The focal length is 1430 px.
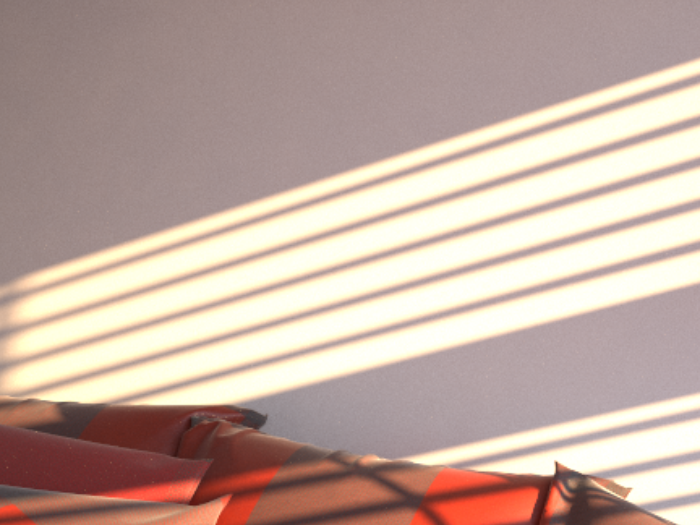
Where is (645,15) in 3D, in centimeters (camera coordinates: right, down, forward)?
(49, -40, 240)

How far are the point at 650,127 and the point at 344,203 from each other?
57cm

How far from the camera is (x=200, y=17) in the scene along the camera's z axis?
2824 mm

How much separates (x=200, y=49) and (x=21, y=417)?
782 millimetres

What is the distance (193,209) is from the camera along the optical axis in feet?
9.11

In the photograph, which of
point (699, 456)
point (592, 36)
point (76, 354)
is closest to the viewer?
point (699, 456)

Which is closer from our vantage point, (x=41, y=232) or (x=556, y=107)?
(x=556, y=107)

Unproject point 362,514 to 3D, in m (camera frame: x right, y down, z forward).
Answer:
(0.02, 0.38, 2.14)

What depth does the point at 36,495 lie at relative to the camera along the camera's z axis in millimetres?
2114

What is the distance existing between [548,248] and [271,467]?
1.95 ft

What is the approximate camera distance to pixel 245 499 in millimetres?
2225

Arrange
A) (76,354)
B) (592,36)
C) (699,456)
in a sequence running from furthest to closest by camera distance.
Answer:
(76,354) > (592,36) > (699,456)

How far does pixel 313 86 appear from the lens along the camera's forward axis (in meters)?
2.68

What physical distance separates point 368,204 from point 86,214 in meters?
0.63

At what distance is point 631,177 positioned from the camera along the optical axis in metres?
2.37

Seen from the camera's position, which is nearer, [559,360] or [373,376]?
[559,360]

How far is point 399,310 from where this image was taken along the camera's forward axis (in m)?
2.54

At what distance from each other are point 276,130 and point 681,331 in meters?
0.86

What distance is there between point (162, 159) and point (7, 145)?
39 centimetres

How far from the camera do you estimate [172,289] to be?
109 inches

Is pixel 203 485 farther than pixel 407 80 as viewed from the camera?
No

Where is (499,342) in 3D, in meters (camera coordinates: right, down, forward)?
(0.26, 0.14, 2.44)

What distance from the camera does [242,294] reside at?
270 cm
